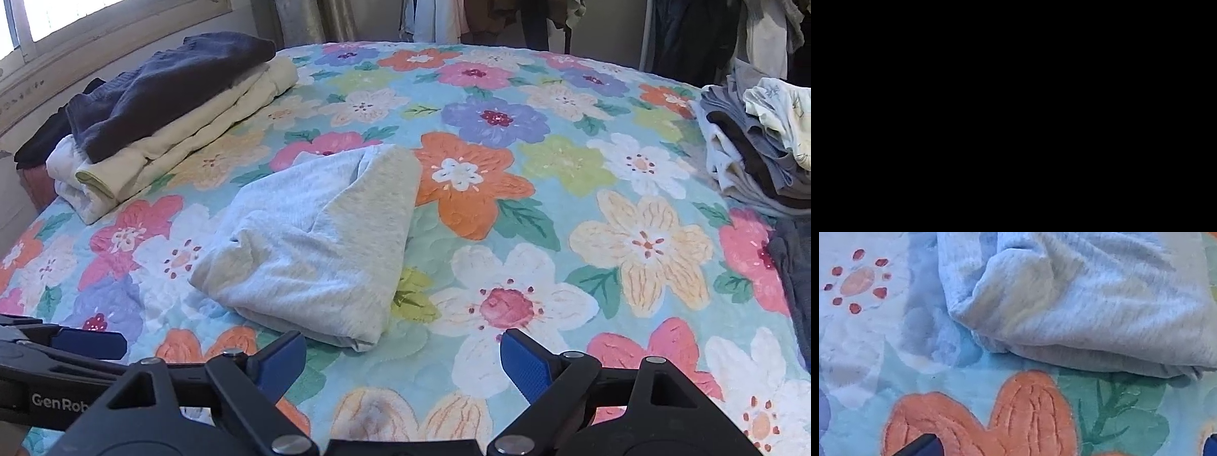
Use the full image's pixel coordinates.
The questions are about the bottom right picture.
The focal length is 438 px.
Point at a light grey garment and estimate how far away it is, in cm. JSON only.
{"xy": [1081, 257], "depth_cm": 24.6}
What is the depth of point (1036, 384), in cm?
25.3
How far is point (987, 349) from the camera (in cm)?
26.0
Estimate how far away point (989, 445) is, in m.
0.228
